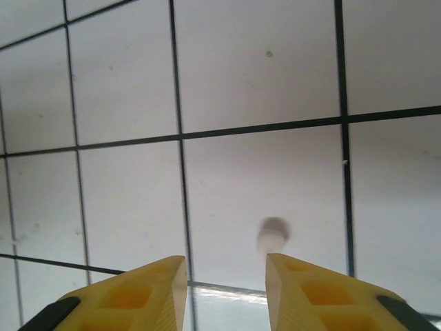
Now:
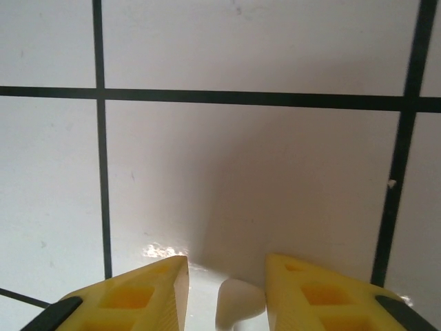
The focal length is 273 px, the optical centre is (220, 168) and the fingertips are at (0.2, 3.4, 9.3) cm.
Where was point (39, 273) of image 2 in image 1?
[143, 254]
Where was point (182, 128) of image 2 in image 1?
[229, 149]
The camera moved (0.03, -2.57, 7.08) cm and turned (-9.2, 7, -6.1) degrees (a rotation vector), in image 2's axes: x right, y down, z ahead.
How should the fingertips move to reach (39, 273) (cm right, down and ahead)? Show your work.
Match in image 1: (143, 254)
Lens distortion: small
Corrected for the turn = (143, 254) rotated by (9.2, -7, 6.1) degrees = (102, 200)
Shift in y = 200 - 273 = -73 px
Pixels from centre = 200 - 168 = 32 px
Depth = (focal length × move down - pixels from centre × move ahead) / shift = (273 × (-2.57) - 32 × 7.08) / (-73) = (-701.61 - 226.56) / (-73) = -928.17 / (-73) = 12.7 cm
Right of the camera = (x - centre x) × depth / focal length = (39 - 220) × 12.7 / 273 = -8.4 cm
Down from the camera = (y - centre y) × depth / focal length = (273 - 168) × 12.7 / 273 = 4.9 cm
Offset = (right, down, depth) - fingertips = (-8.4, 4.9, 12.7) - (0.2, 3.4, 9.3) = (-8.6, 1.5, 3.4) cm
Between the fingers? no
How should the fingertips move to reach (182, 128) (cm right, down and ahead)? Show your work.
Match in image 1: (229, 149)
Lens distortion: small
Corrected for the turn = (229, 149) rotated by (9.2, -7, 6.1) degrees = (200, 103)
Shift in y = 103 - 128 = -25 px
Pixels from centre = 103 - 168 = -65 px
Depth = (focal length × move down - pixels from centre × move ahead) / shift = (273 × (-2.57) - (-65) × 7.08) / (-25) = (-701.61 - (-460.2)) / (-25) = -241.41 / (-25) = 9.7 cm
Right of the camera = (x - centre x) × depth / focal length = (182 - 220) × 9.7 / 273 = -1.4 cm
Down from the camera = (y - centre y) × depth / focal length = (128 - 168) × 9.7 / 273 = -1.4 cm
Offset = (right, down, depth) - fingertips = (-1.4, -1.4, 9.7) - (0.2, 3.4, 9.3) = (-1.6, -4.8, 0.4) cm
Between the fingers? no
